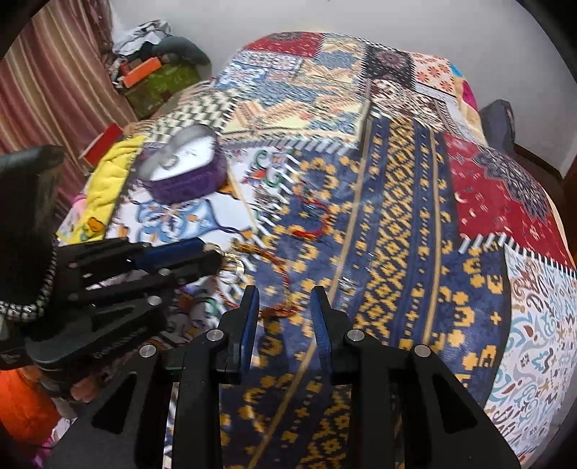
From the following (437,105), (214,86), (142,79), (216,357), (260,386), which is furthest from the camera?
(142,79)

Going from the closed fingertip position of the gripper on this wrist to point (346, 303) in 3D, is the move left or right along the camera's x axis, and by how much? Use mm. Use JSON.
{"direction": "right", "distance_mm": 42}

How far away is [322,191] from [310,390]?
15.5 cm

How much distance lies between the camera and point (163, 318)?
94 mm

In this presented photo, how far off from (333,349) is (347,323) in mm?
18

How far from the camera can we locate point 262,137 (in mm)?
221

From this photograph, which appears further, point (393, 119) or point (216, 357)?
point (393, 119)

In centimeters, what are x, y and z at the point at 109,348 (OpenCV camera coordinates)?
(-7.4, 4.7, 6.6)

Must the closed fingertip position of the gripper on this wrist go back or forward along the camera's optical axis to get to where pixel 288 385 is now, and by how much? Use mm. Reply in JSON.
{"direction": "back", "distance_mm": 19}

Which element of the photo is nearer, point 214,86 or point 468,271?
point 468,271

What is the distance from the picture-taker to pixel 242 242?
0.576 feet

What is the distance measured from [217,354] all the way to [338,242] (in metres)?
0.122

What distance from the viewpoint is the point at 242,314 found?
9.1 cm

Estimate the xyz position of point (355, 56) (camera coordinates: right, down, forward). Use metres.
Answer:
(0.205, -0.507, 0.438)

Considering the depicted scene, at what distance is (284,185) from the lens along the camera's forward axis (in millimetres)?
200

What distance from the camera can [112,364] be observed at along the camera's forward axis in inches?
2.69

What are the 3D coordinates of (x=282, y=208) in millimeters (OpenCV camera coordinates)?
(1, -27, 194)

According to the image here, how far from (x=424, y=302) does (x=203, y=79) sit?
6.606 ft

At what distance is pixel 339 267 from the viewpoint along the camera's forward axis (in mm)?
154

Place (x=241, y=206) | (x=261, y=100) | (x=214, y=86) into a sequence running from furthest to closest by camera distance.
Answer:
(x=214, y=86) > (x=261, y=100) > (x=241, y=206)

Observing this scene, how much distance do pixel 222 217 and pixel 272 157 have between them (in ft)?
0.255

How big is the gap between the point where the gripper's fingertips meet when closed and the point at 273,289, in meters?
0.023

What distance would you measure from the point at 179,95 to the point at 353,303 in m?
1.276

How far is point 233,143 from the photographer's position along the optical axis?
9.54 inches

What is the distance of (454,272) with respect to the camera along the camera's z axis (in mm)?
106

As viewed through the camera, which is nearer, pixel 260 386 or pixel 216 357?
pixel 216 357

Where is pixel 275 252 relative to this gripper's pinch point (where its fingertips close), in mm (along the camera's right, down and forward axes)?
(-6, -26, 37)
